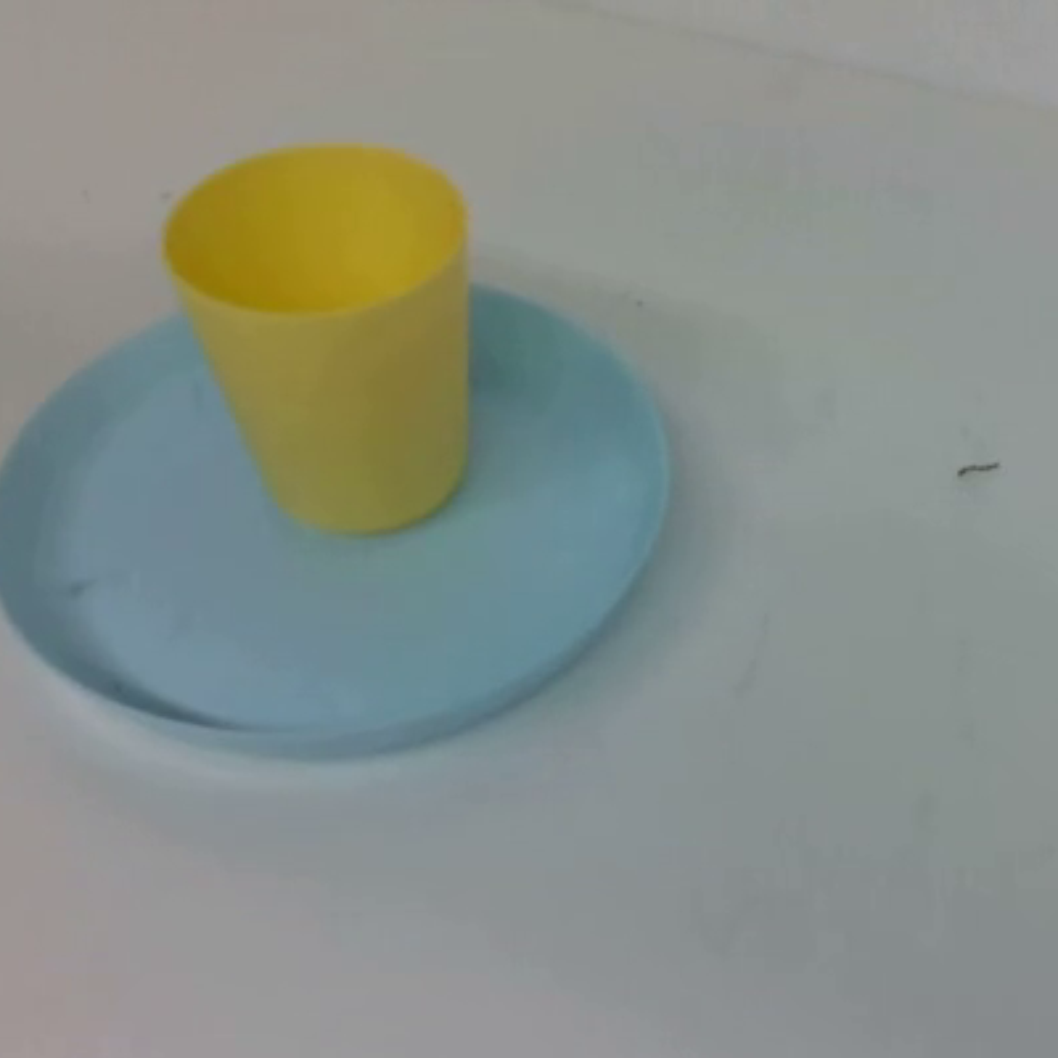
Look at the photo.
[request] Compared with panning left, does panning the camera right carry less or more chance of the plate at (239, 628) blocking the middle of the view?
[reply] less
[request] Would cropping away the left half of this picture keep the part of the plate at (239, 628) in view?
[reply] no
